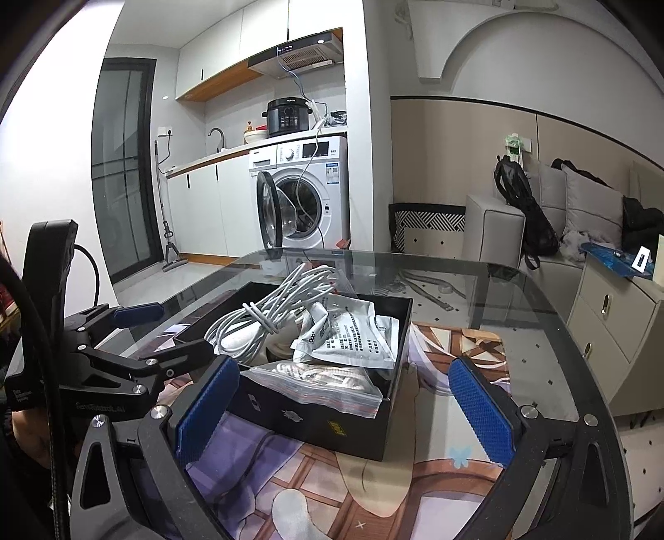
Tell me which of the point at (551, 194) and the point at (213, 471) is more distant from the lens.
A: the point at (213, 471) B: the point at (551, 194)
Answer:
B
Compute the depth of the point at (381, 212) in camera coordinates.
A: 98.8 cm B: 67.1 cm C: 145.5 cm
Answer:
C
Quick sanity check: the point at (486, 402) more than 4 cm out from the camera?
A: No B: Yes
Answer:
B
